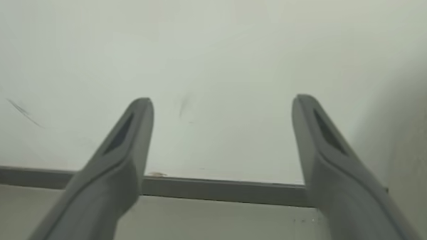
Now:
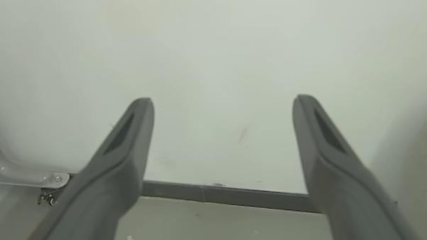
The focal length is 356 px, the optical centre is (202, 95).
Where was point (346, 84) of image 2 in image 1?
[319, 34]
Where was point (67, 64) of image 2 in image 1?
out of view
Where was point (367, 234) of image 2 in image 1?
on the gripper
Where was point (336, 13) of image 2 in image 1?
out of view
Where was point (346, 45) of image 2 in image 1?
out of view
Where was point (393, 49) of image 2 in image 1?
out of view
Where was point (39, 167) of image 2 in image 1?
out of view
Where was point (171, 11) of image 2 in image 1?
out of view
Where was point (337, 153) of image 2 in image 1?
on the gripper
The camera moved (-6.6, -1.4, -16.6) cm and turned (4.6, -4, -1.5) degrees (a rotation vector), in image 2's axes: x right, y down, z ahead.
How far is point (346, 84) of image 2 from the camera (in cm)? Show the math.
Match in image 1: (319, 34)
Lens distortion: small
With the camera's turn undone = (319, 34) rotated by (-4.6, 4, 1.5) degrees = (347, 65)
Disparity in y = 65 − 84 = -19 px
Pixels from centre = 65 − 95 = -30 px
Depth = (focal length × move down − pixels from centre × move ahead) / disparity = (356 × (-1.4) − (-30) × (-16.6)) / (-19) = (-498.4 − 498) / (-19) = -996.4 / (-19) = 52.4 cm
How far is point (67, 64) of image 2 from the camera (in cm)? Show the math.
Match in image 1: out of view, so can't triangulate
Estimated depth ≈ 65.4 cm
